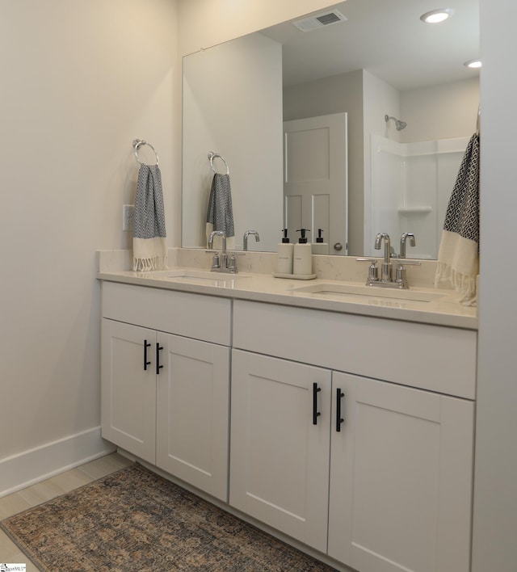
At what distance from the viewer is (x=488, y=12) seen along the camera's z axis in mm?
1120

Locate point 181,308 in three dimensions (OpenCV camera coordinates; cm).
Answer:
(-30, 9, 190)

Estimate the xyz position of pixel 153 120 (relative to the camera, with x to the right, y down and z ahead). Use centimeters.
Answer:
(-52, -83, 247)

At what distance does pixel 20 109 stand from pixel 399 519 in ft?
6.53

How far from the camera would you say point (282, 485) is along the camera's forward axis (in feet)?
5.19

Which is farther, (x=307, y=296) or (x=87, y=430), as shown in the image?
(x=87, y=430)

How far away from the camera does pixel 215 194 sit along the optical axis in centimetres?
250

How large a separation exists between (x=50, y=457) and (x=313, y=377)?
1.35 meters

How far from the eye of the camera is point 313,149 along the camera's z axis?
209 cm

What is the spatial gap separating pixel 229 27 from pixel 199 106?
1.30 ft

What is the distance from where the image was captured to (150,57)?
2441 mm

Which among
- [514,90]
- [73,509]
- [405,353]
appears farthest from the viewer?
[73,509]

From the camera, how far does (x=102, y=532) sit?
1.74 m

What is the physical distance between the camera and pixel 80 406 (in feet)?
7.45

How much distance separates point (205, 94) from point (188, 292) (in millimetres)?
1203

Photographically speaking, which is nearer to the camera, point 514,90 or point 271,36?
point 514,90

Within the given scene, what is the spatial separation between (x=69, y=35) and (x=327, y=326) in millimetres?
1696

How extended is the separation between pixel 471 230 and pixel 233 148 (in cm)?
146

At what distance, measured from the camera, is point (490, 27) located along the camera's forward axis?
1121mm

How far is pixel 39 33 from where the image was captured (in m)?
2.01

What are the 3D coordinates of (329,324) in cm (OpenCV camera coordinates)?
(21, 11, 145)

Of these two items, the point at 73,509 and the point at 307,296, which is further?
the point at 73,509

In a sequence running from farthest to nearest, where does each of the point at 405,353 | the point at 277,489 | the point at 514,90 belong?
1. the point at 277,489
2. the point at 405,353
3. the point at 514,90
